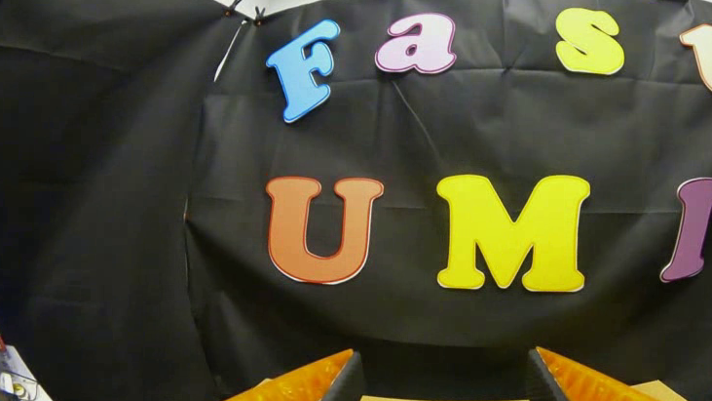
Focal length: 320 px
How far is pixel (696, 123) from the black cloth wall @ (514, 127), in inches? I get 20.1in.
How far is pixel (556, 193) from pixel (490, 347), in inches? I get 16.3in.
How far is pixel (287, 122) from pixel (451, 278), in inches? I get 23.6in.
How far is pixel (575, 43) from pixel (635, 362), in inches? I get 37.0in.
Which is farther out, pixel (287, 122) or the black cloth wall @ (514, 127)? Pixel (287, 122) is further away.
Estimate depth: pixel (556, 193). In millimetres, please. That's 543mm.
